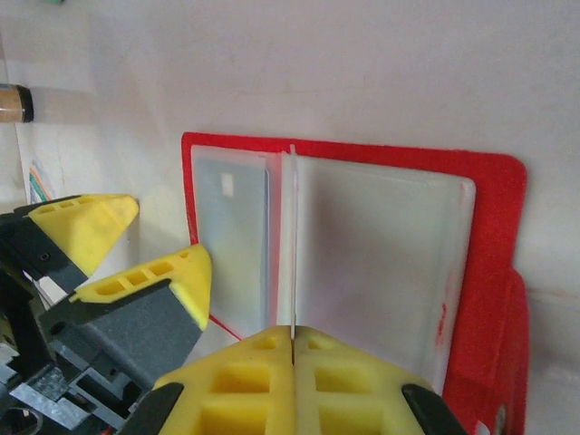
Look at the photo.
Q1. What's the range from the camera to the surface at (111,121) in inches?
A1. ~10.5 inches

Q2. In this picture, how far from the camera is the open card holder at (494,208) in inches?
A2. ~3.8 inches

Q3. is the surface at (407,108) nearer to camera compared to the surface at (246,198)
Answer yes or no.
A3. yes

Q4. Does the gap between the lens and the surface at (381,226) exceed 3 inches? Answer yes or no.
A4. yes

